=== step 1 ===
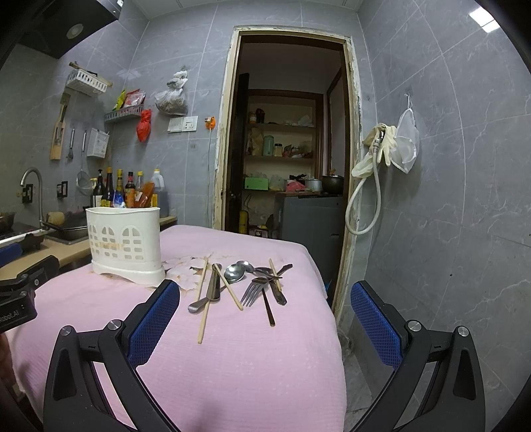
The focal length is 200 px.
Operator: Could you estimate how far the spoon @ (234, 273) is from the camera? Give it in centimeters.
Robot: 36.9 centimeters.
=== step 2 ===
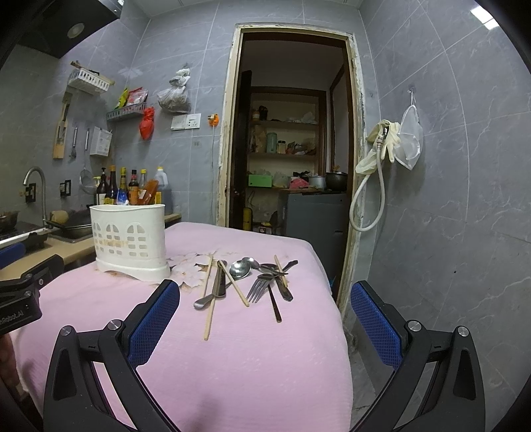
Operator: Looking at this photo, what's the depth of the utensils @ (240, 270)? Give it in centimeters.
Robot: 36.9 centimeters.
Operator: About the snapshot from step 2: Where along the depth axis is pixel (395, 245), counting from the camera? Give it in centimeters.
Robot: 78.9 centimeters.
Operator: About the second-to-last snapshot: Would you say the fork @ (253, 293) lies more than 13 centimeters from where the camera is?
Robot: Yes.
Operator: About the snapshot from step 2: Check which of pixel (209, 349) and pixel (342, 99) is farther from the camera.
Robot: Pixel (342, 99).
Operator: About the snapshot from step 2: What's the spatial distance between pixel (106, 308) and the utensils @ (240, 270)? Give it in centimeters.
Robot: 24.6 centimeters.
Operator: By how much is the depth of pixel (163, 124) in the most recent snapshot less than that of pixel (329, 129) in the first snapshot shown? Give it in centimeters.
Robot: 99.1 centimeters.
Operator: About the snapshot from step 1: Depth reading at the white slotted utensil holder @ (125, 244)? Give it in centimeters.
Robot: 29.9 centimeters.
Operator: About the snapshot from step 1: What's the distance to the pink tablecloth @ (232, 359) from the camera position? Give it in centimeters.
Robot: 17.4 centimeters.
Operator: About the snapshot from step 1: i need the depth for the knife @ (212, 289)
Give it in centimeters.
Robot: 32.6 centimeters.
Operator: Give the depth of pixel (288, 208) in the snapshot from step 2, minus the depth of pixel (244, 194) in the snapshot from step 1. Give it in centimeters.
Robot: -93.9 centimeters.
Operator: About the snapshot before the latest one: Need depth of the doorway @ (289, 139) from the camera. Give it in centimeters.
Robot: 225.2 centimeters.
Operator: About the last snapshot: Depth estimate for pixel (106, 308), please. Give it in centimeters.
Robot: 20.3 centimeters.
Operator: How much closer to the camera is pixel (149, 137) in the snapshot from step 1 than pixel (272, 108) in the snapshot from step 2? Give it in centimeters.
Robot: 119.6 centimeters.
